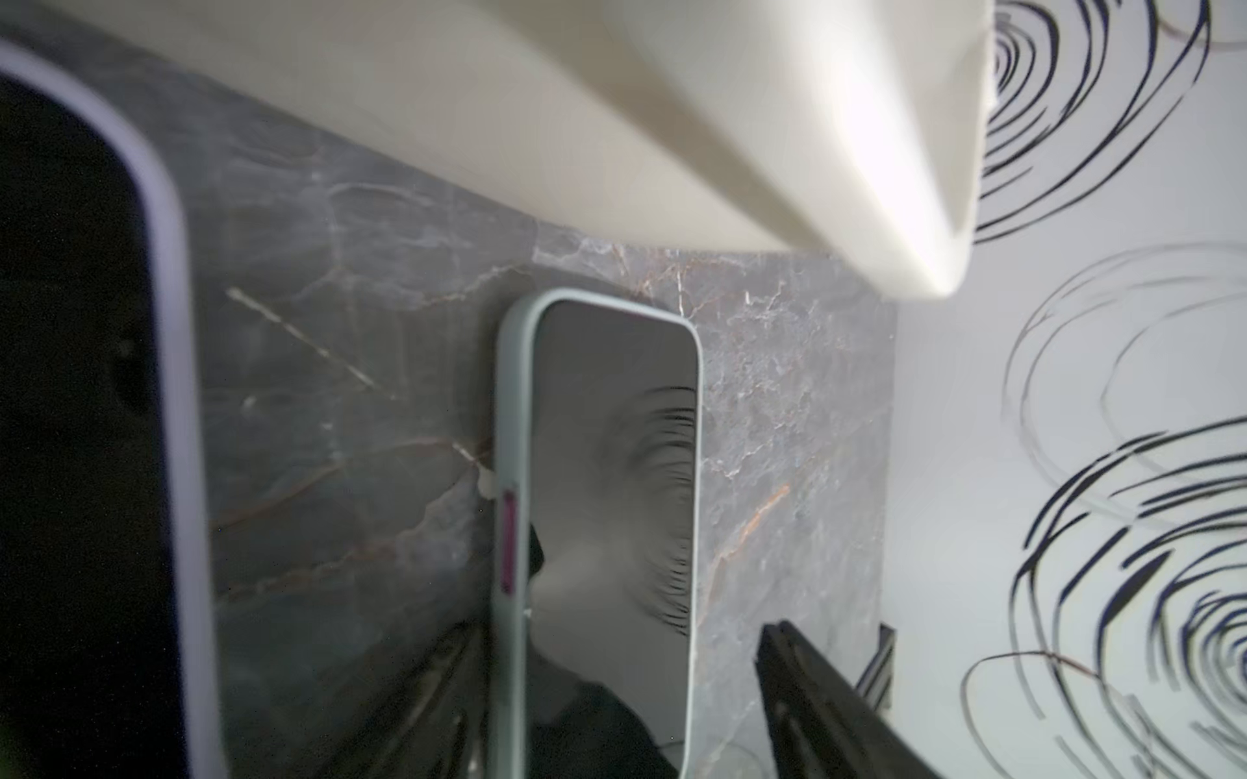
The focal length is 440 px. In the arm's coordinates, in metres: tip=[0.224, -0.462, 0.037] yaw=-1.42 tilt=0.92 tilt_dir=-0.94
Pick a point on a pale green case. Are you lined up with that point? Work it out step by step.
Pale green case: pixel (607, 505)
Spot straight below the gripper: (568, 611)
Offset right in the picture ≈ 0.014 m
Offset up in the picture ≈ 0.021 m
Picture right, in the arm's axes = (cos(yaw), sin(yaw)) = (cos(-1.42), sin(-1.42)) = (0.150, -0.989)
Picture up, in the arm's axes = (-sin(yaw), cos(yaw)) = (0.989, 0.150)
Move = offset right × picture right + offset up × picture up = 0.014 × (0.150, -0.989) + 0.021 × (0.989, 0.150) = (0.023, -0.011) m
Goal = tip + move = (0.224, -0.462) + (0.023, -0.011) = (0.247, -0.473) m
Distance to move = √(0.023² + (-0.011)²) = 0.025 m
Lined up (within 0.02 m)? 0.025 ≥ 0.02, so no
